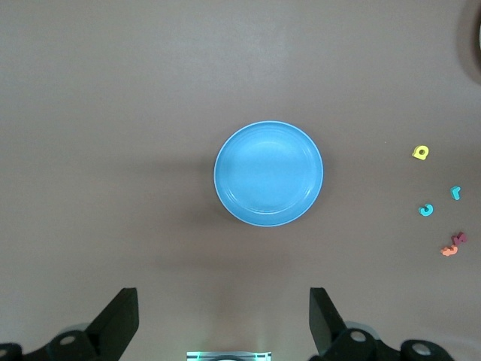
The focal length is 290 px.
From the wrist camera's point of view, how high or low is the blue plate at 267,169 relative to the gripper's aim, in mm? No need to be exact. Number only. Use signs: + is down. Answer: -55
right shift needed to reach the blue plate at 267,169? Answer: yes
Report the distance the blue plate at 267,169 lies ahead of the fingertips along the gripper's heading. (in mm) No need to be exact. Number only. Answer: 385
